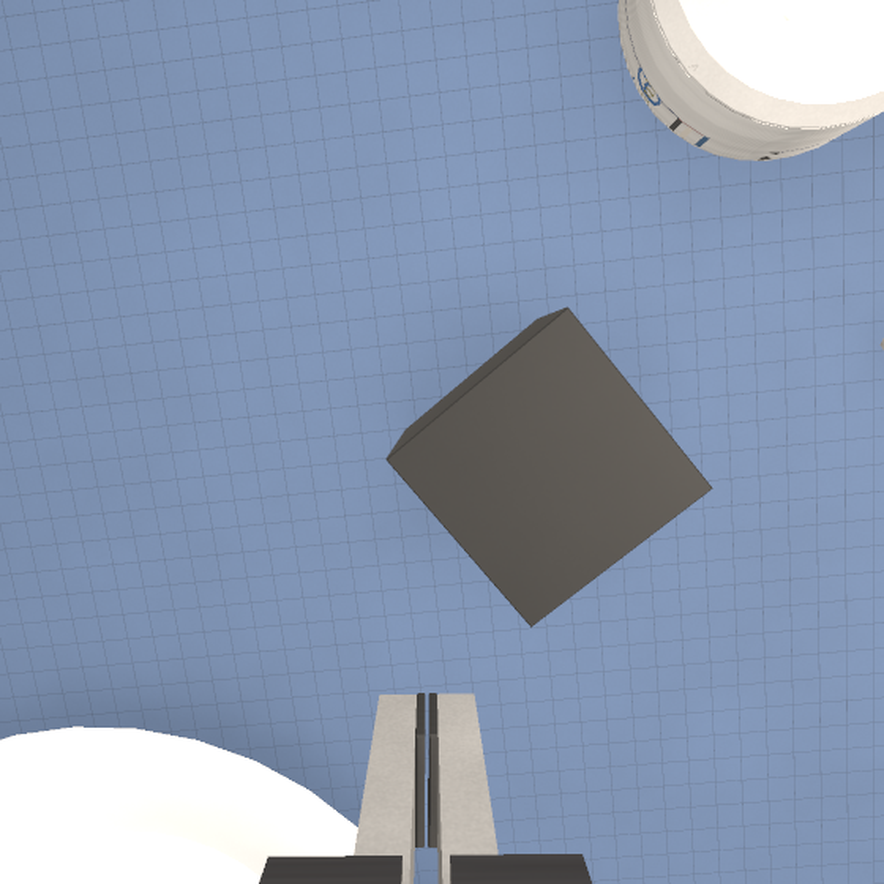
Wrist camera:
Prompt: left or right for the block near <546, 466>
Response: right

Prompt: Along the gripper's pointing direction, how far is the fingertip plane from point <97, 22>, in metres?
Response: roughly 0.066 m

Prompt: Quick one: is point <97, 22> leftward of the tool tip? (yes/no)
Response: yes

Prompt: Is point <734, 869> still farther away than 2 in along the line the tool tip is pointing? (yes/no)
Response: yes

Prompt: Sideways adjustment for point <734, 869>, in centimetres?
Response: right 11.1 cm

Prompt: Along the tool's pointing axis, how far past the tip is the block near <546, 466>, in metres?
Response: roughly 0.013 m

